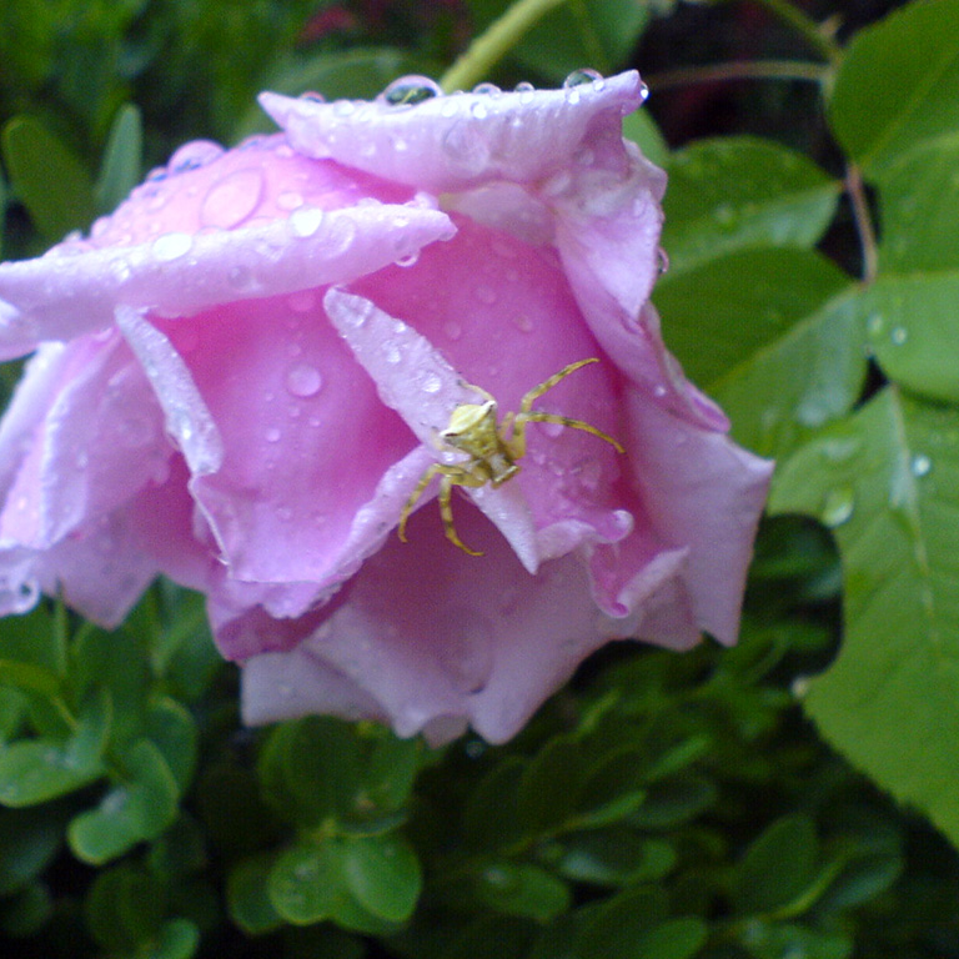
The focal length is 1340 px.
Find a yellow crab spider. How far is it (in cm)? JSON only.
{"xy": [488, 446], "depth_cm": 9.2}
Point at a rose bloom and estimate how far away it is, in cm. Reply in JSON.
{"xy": [346, 400], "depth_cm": 10.0}
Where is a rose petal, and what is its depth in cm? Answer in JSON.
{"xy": [212, 266], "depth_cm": 9.4}
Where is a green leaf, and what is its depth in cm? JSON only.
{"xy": [948, 599], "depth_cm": 13.2}
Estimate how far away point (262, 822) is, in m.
0.14
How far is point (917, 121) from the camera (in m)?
0.15
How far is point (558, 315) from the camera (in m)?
0.10
